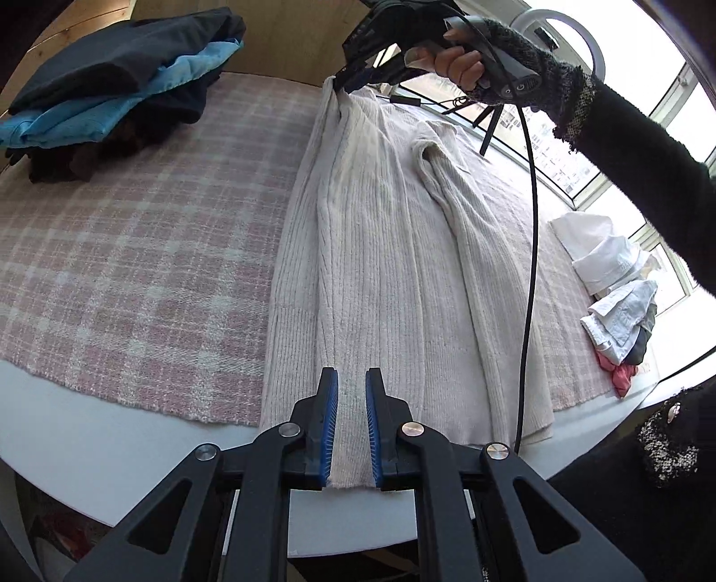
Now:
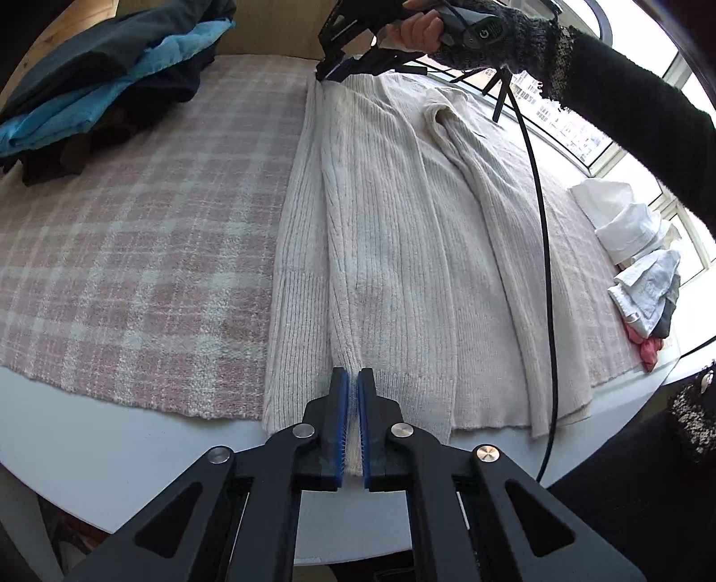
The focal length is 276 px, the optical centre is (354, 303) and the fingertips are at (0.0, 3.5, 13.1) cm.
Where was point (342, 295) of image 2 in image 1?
[329, 328]
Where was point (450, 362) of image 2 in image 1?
[418, 392]
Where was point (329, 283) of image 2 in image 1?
[317, 317]
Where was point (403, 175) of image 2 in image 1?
[389, 217]
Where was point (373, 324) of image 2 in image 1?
[352, 357]
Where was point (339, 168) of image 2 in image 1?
[333, 207]
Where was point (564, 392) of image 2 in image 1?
[527, 415]
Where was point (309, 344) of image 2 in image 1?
[297, 372]
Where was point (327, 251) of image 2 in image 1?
[317, 288]
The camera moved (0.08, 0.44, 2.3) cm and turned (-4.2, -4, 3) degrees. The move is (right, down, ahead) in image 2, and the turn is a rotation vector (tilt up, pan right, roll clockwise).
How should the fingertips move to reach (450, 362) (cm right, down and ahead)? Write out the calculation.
Same point in image 1: (418, 392)
Lens distortion: too large to triangulate
Estimated depth ≈ 14.8 cm
Right of the camera ≈ 5.5 cm
Down from the camera ≈ 3.4 cm
Offset = (right, down, depth) − fingertips = (5.5, 3.4, 14.8) − (0.0, 3.5, 13.1) = (5.5, -0.1, 1.7) cm
Between the fingers? no
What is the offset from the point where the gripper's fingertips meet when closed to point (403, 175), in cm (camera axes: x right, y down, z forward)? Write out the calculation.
Same point in image 1: (389, 217)
Lens distortion: too large to triangulate
Estimated depth ≈ 20.3 cm
Right of the camera ≈ 4.0 cm
Down from the camera ≈ -10.3 cm
Offset = (right, down, depth) − fingertips = (4.0, -10.3, 20.3) − (0.0, 3.5, 13.1) = (4.0, -13.8, 7.2) cm
Between the fingers? no
